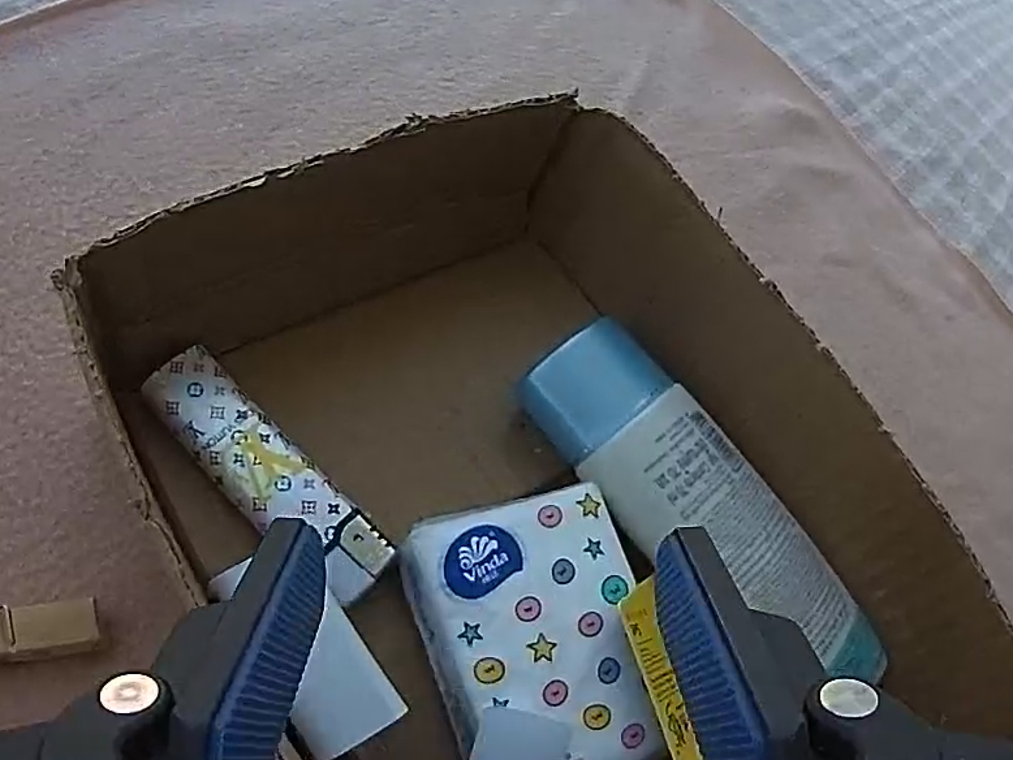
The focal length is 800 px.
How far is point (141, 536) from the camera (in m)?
0.20
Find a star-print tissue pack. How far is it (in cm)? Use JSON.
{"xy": [518, 588], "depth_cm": 18.5}
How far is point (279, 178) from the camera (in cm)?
19.1
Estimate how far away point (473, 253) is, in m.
0.27
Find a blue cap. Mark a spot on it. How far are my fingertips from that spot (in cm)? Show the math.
Where the fingertips would meet: pixel (488, 536), depth ≈ 13.1 cm
Blue cap: pixel (590, 388), depth ≈ 22.2 cm
Ahead = object depth - fingertip depth = 22.2 - 13.1 = 9.1 cm
Right of the fingertips ≈ 2.8 cm
Down from the fingertips ≈ -1.8 cm
Distance = sqrt(ahead^2 + right^2 + down^2) = sqrt(9.1^2 + 2.8^2 + (-1.8)^2) = 9.7 cm
